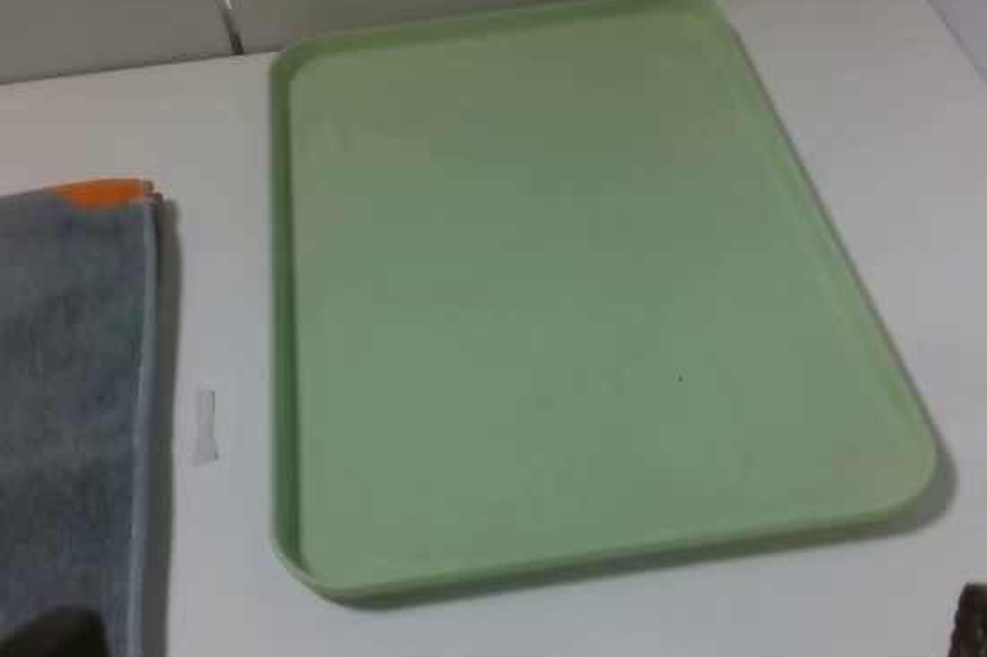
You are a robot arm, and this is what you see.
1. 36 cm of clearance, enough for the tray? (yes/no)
Yes.
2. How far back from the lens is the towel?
45.8 cm.
